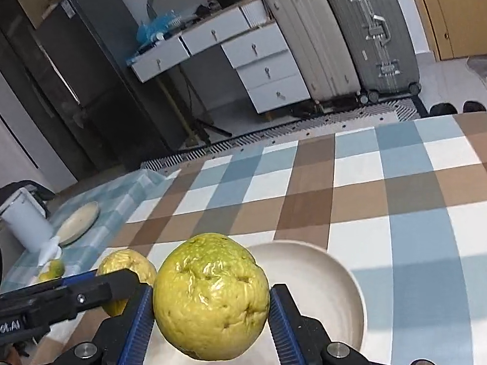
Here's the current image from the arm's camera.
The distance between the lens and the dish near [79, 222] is 101 centimetres.
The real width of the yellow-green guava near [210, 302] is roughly 5 centimetres.
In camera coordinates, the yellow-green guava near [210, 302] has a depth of 10 centimetres.
